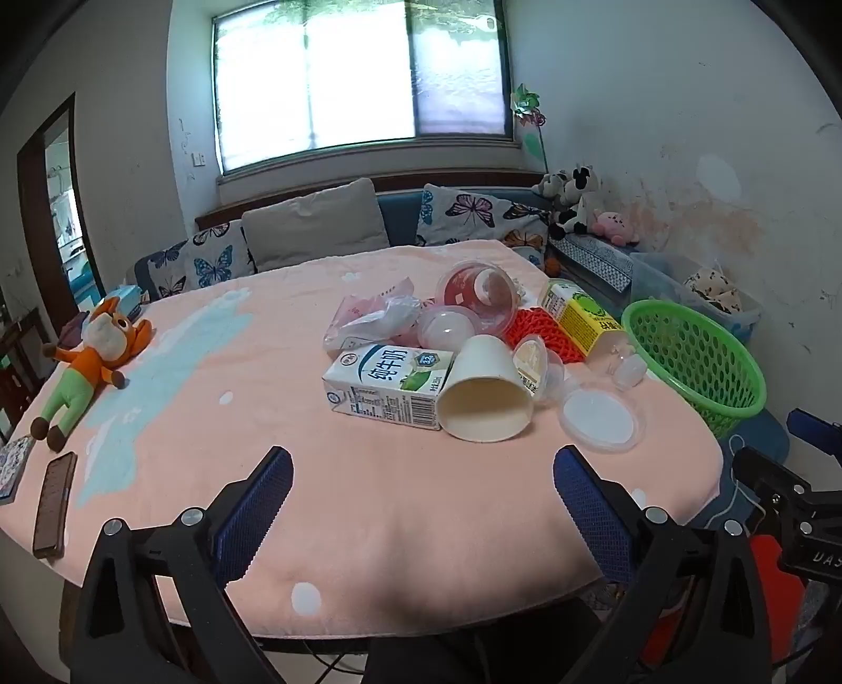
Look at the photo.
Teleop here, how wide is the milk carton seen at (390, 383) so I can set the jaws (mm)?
Something like 71 mm.
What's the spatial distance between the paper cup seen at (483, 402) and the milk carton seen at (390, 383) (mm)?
~78 mm
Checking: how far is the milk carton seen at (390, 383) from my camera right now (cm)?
26.4 cm, roughly.
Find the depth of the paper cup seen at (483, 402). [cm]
25.6 cm.
